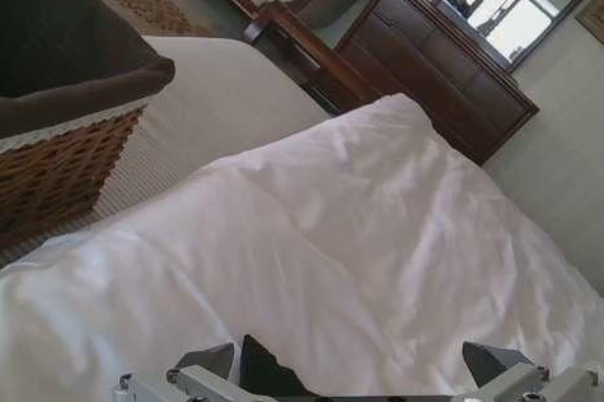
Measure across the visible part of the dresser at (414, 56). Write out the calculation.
True size ≈ 113.3 cm
Endpoints: (363, 10), (507, 140)
Apparent size = √((507 - 363)² + (140 - 10)²) = 194 px
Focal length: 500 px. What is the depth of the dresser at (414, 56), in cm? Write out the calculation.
Depth = focal length × true size / apparent size = 500 × 113.3 / 194 = 292.0 cm
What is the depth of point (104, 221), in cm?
38.5
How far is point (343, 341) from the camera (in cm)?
46.8
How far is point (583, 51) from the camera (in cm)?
309.4
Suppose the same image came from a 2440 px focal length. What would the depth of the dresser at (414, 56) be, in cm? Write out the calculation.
Depth = focal length × true size / apparent size = 2440 × 113.3 / 194 = 1425.0 cm
